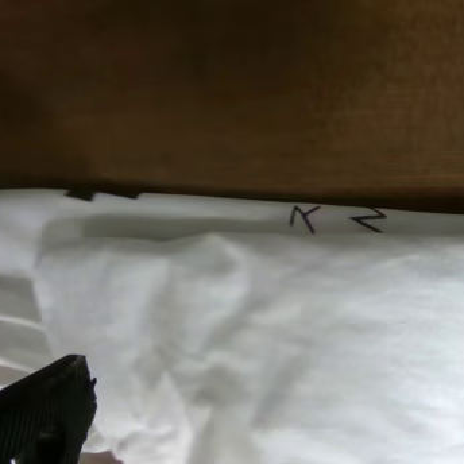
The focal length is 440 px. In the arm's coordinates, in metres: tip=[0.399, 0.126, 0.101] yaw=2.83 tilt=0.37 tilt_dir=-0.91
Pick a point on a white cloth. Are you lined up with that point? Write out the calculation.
White cloth: at (283, 331)
Spot straight below the gripper: (363, 263)
Offset right in the image ≈ -0.033 m
Offset up in the image ≈ -0.033 m
Image right, in the arm's axes = (cos(yaw), sin(yaw)) = (cos(2.83), sin(2.83)) = (-0.952, 0.307)
Image up, in the arm's axes = (-sin(yaw), cos(yaw)) = (-0.307, -0.952)
Move = offset right × image right + offset up × image up = -0.033 × (-0.952, 0.307) + (-0.033) × (-0.307, -0.952) = (0.042, 0.021) m
Goal = tip + move = (0.399, 0.126) + (0.042, 0.021) = (0.441, 0.147) m
Distance to move = √(0.042² + 0.021²) = 0.047 m
Lined up (within 0.02 m)? 0.047 ≥ 0.02, so no
